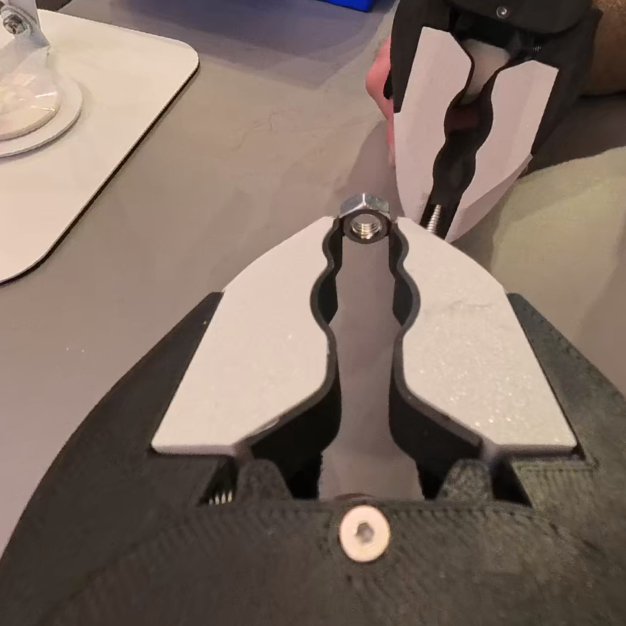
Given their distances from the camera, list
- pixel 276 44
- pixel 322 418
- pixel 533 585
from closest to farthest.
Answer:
pixel 533 585, pixel 322 418, pixel 276 44

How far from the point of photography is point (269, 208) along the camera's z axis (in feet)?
0.79

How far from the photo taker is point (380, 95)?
0.21 metres

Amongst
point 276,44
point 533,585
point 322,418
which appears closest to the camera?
point 533,585

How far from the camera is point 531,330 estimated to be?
0.259ft

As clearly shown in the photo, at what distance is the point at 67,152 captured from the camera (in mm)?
259

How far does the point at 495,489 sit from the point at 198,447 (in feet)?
0.15

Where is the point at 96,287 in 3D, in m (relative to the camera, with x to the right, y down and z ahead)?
(-0.108, -0.016, 0.225)

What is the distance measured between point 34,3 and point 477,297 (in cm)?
35.7

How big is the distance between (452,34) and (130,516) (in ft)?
0.70

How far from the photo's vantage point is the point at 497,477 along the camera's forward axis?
6.3 centimetres

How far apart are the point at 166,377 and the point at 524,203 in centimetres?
24.2

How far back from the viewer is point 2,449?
0.20 metres

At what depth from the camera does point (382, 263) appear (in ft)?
0.73

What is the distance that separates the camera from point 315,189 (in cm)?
24.7

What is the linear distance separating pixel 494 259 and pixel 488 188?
0.220 feet

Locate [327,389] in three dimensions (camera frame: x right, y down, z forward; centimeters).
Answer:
(0.4, 1.3, 7.4)

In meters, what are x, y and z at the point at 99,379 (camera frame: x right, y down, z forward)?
(-0.094, 0.028, 0.206)

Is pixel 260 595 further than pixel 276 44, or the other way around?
pixel 276 44

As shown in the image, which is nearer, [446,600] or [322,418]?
[446,600]

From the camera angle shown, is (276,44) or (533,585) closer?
(533,585)

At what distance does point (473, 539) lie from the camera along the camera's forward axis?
0.166 ft

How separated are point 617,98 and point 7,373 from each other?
44.0 cm
